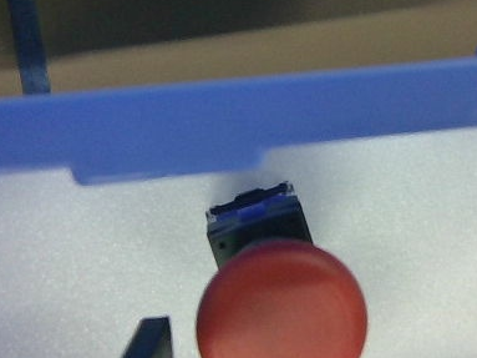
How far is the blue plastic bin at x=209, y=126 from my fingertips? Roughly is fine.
9 cm.
